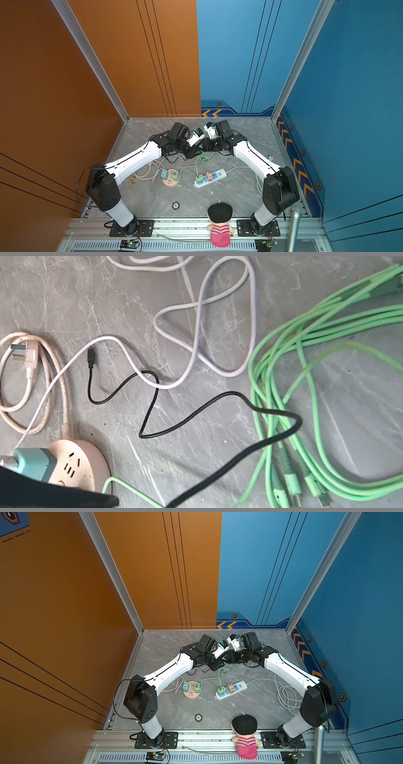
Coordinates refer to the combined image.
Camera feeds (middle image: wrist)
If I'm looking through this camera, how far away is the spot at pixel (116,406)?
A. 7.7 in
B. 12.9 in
B
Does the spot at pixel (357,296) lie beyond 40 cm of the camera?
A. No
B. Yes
A
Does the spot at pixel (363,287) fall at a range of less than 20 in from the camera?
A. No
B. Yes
B
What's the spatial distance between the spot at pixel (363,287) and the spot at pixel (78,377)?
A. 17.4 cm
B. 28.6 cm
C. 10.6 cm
B
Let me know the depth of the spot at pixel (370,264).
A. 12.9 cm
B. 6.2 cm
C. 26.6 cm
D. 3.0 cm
C
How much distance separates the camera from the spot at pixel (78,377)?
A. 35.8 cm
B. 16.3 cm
A
